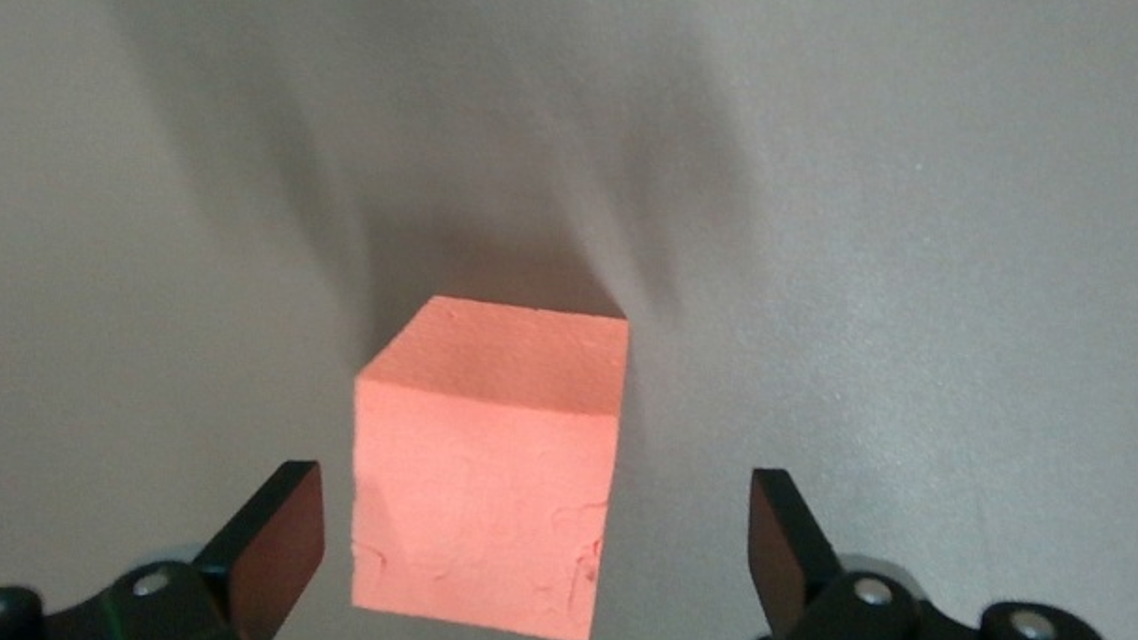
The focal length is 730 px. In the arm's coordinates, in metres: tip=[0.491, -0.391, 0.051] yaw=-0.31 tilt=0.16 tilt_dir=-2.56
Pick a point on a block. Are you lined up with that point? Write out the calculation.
Block: at (488, 470)
Spot straight below the gripper: (537, 510)
Error right in the image ≈ -0.010 m
Error up in the image ≈ 0.012 m
Image right, in the arm's axes = (cos(yaw), sin(yaw)) = (cos(-0.31), sin(-0.31)) = (0.952, -0.305)
Image up, in the arm's axes = (-sin(yaw), cos(yaw)) = (0.305, 0.952)
Move = error right · image right + error up · image up = -0.010 · (0.952, -0.305) + 0.012 · (0.305, 0.952) = (-0.006, 0.014) m
New position = tip + move = (0.491, -0.391) + (-0.006, 0.014) = (0.485, -0.377) m
Distance to move = √((-0.006)² + 0.014²) = 0.015 m
Lined up (within 0.02 m)? 0.015 < 0.02, so yes
